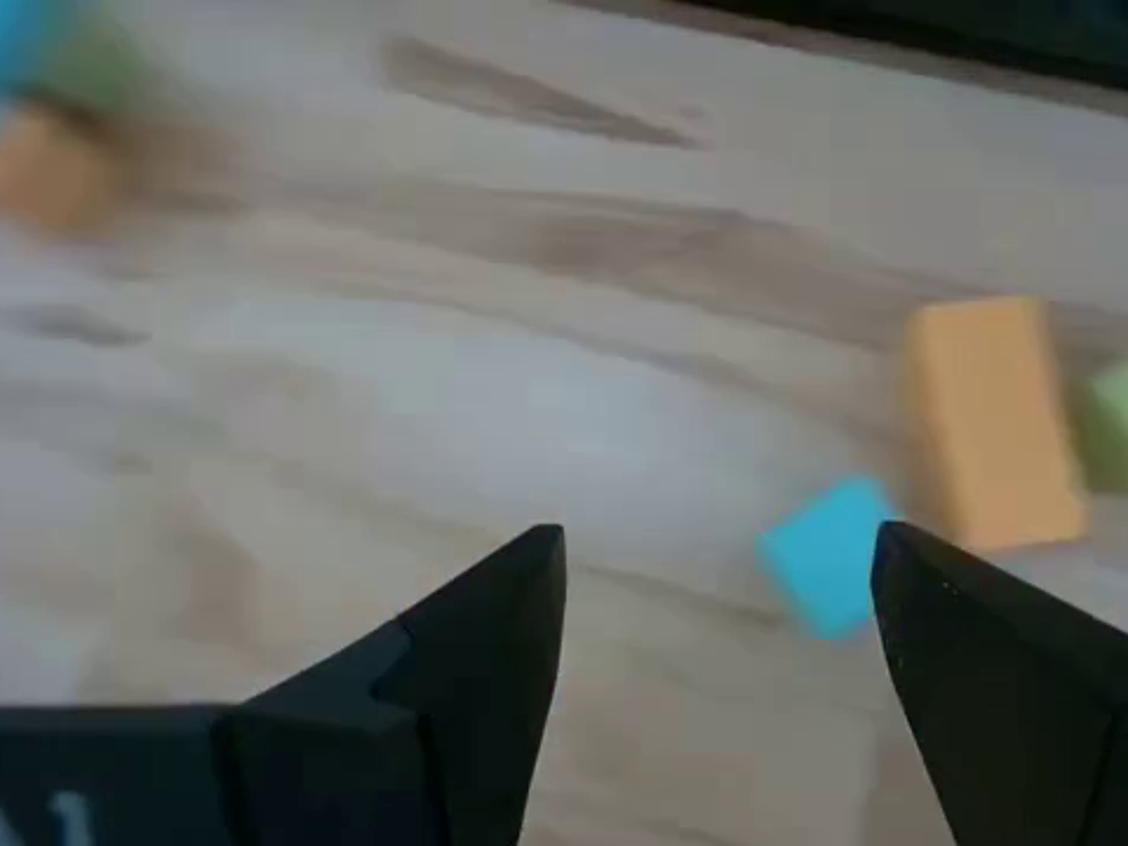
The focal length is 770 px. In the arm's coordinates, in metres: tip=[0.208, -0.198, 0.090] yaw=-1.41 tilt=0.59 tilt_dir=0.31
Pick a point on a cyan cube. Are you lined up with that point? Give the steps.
Cyan cube: pixel (835, 558)
Going straight down, the gripper lands at: (729, 578)
Error right in the image ≈ 0.025 m
Error up in the image ≈ 0.004 m
Image right, in the arm's axes = (cos(yaw), sin(yaw)) = (cos(-1.41), sin(-1.41)) = (0.160, -0.987)
Image up, in the arm's axes = (-sin(yaw), cos(yaw)) = (0.987, 0.160)
Move = error right × image right + error up × image up = 0.025 × (0.160, -0.987) + 0.004 × (0.987, 0.160) = (0.008, -0.024) m
New position = tip + move = (0.208, -0.198) + (0.008, -0.024) = (0.216, -0.222) m
Length of the move = √(0.008² + (-0.024)²) = 0.025 m
Lined up (within 0.02 m)? 0.025 ≥ 0.02, so no
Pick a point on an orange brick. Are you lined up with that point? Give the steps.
Orange brick: pixel (990, 424)
Going straight down, the gripper lands at: (729, 578)
Error right in the image ≈ 0.062 m
Error up in the image ≈ 0.035 m
Image right, in the arm's axes = (cos(yaw), sin(yaw)) = (cos(-1.41), sin(-1.41)) = (0.160, -0.987)
Image up, in the arm's axes = (-sin(yaw), cos(yaw)) = (0.987, 0.160)
Move = error right × image right + error up × image up = 0.062 × (0.160, -0.987) + 0.035 × (0.987, 0.160) = (0.044, -0.056) m
New position = tip + move = (0.208, -0.198) + (0.044, -0.056) = (0.252, -0.254) m
Length of the move = √(0.044² + (-0.056)²) = 0.071 m
Lined up (within 0.02 m)? 0.071 ≥ 0.02, so no
